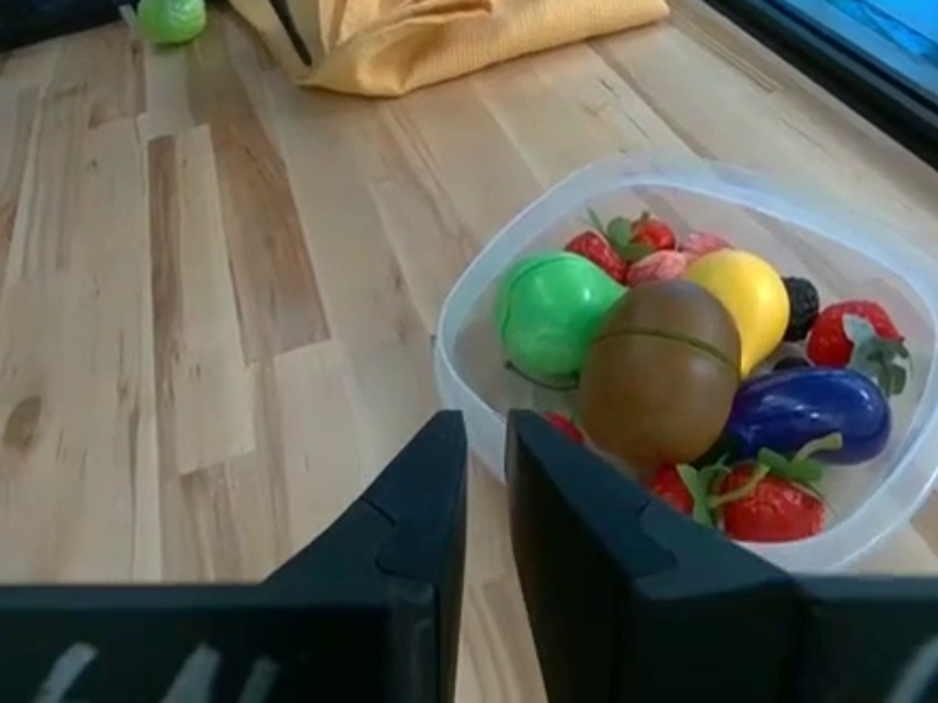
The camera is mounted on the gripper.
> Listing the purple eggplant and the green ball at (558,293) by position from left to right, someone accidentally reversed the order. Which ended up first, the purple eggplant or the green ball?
the purple eggplant
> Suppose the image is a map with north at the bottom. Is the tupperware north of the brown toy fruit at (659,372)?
no
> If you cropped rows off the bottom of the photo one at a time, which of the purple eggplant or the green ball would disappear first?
the purple eggplant
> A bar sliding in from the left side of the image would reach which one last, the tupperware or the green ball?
the tupperware
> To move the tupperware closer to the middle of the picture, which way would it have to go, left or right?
left
